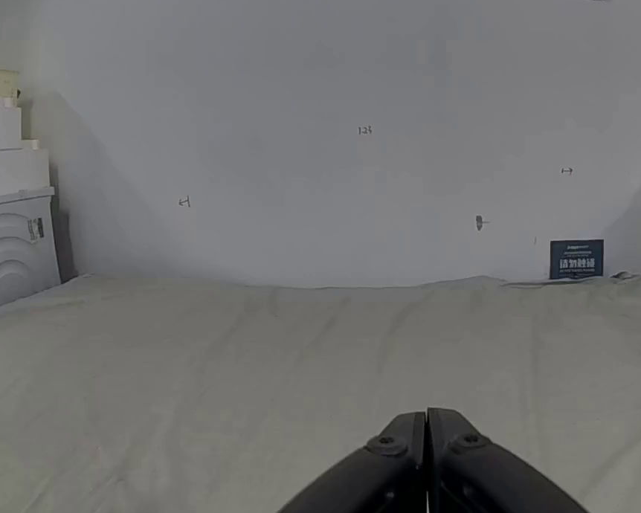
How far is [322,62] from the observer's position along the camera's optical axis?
121.3 cm

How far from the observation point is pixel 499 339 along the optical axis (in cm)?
75.0

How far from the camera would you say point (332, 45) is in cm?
119.3

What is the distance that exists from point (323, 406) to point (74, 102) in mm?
1598

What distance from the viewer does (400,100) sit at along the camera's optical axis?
3.839 feet

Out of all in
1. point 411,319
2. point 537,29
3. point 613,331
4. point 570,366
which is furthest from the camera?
point 537,29

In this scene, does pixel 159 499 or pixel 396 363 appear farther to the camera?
pixel 396 363

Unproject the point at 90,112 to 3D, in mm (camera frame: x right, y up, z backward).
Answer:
(-943, 533, -1496)

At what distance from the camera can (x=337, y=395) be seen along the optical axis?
0.635 meters

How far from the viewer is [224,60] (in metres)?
1.300

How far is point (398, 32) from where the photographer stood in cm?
112.9

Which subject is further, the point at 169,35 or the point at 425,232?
the point at 169,35

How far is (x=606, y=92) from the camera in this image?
98.2cm

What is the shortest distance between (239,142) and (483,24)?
2.761 feet

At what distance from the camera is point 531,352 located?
2.219 ft

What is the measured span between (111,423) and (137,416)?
4.2 centimetres

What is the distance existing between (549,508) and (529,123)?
1.238 metres

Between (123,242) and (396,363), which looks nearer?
(396,363)

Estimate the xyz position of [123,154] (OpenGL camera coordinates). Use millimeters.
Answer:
(-757, 360, -1481)

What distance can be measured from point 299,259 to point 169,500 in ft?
3.188

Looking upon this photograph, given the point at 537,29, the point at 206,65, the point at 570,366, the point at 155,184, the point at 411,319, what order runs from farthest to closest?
the point at 155,184 → the point at 206,65 → the point at 537,29 → the point at 411,319 → the point at 570,366

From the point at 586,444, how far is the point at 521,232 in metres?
0.843

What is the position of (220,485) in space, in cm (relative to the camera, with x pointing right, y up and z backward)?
(-13.1, -26.6, -45.6)
